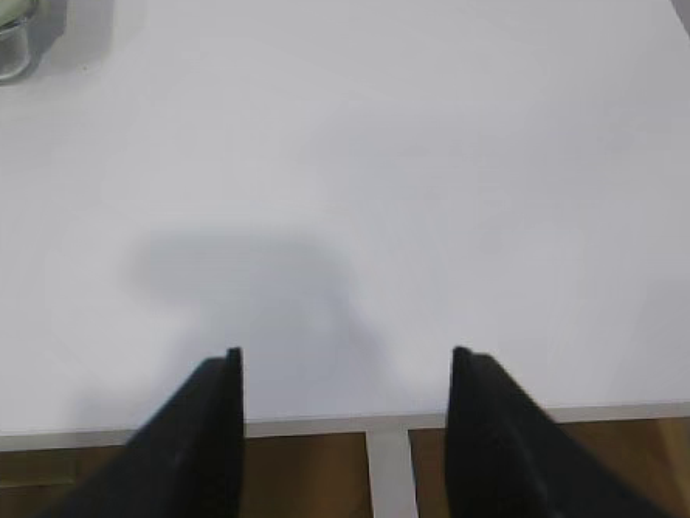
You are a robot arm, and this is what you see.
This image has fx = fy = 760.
Operator: which one is more distant the point at x=188, y=261 or the point at x=351, y=473
Robot: the point at x=351, y=473
Operator: Could you check which is nearer to the camera, the point at x=670, y=39 or the point at x=193, y=318?
Robot: the point at x=193, y=318
Operator: Is the camera more than 62 cm away from the point at x=11, y=439? Reply YES or NO.
Robot: NO
Operator: How much further away from here is the point at x=24, y=328 than the point at x=210, y=445?
Robot: 25.2 cm
Operator: How far apart are the point at x=193, y=318 and the point at x=11, y=439 in real space, point to point?
Robot: 8.9 cm
Operator: What's the length of the vector from the point at x=351, y=473 to the point at x=188, y=261?
Robot: 86.2 cm
